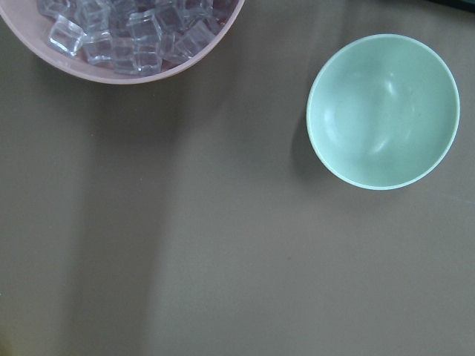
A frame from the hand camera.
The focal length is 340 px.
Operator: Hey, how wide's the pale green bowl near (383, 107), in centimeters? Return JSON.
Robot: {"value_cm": 13.9}
